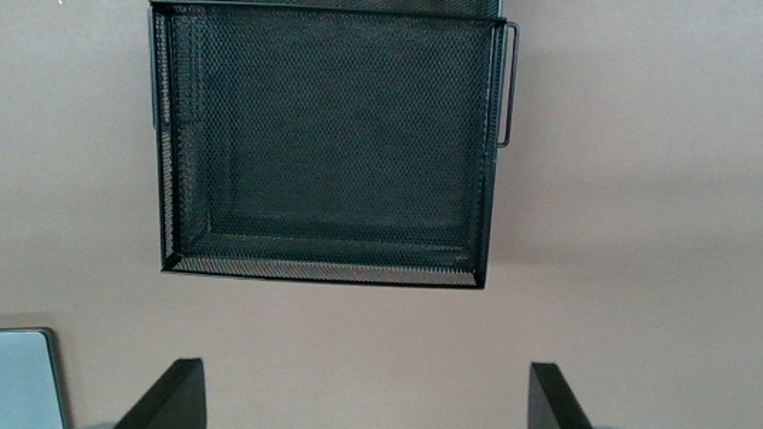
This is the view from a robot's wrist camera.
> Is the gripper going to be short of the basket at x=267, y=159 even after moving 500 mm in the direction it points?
Nope.
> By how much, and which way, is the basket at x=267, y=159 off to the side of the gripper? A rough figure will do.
0.12 m left.
